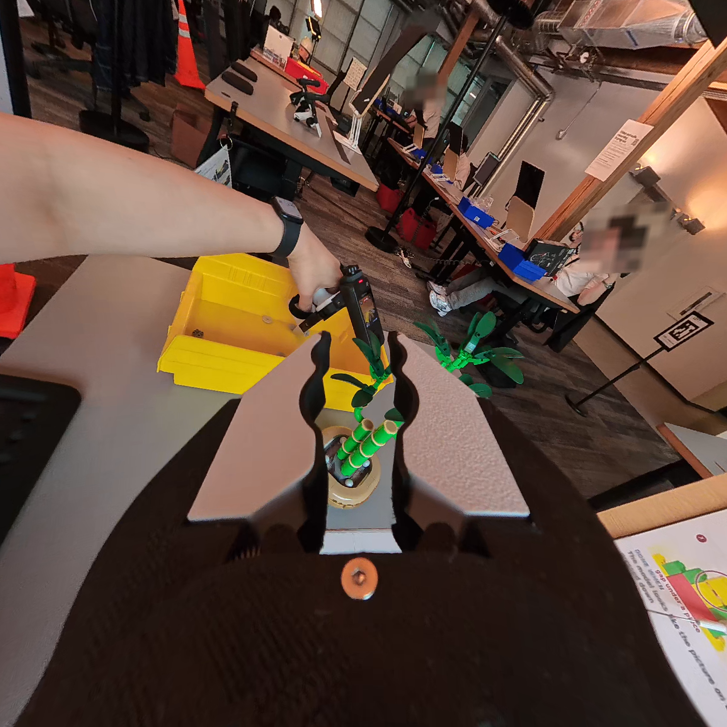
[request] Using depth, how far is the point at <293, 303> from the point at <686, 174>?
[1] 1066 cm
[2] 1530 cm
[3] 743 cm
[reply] 3
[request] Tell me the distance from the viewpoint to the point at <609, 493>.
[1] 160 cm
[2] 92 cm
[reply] 1
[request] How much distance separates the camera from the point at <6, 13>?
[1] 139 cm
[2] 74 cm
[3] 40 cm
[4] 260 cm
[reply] 3
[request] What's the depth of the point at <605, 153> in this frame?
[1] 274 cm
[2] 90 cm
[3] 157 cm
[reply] 1
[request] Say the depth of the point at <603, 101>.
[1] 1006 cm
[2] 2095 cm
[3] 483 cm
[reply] 3
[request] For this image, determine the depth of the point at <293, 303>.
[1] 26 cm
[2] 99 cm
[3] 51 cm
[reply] 3
